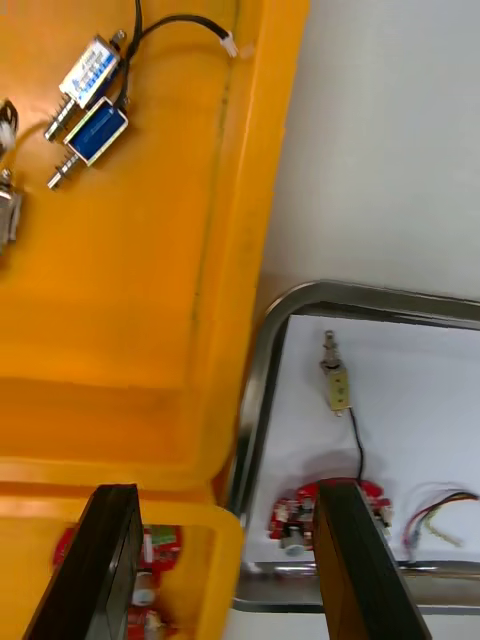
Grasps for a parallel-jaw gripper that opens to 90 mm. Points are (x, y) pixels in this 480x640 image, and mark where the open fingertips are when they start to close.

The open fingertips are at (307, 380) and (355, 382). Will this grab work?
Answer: Yes

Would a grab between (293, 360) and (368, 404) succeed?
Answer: Yes

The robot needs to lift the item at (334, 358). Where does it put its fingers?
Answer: [[306, 388], [358, 376]]

